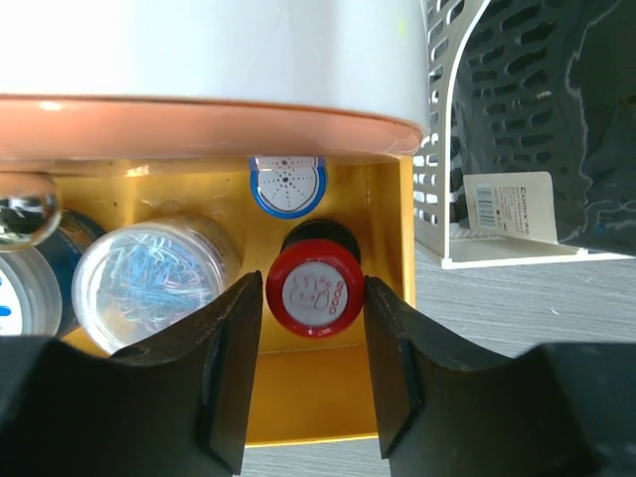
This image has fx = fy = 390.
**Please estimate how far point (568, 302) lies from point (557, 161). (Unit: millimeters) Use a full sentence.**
The direct distance between point (568, 302) and point (557, 161) works out to 171 millimeters.

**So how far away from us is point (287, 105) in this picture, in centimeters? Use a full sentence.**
Looking through the camera, point (287, 105) is about 6 centimeters away.

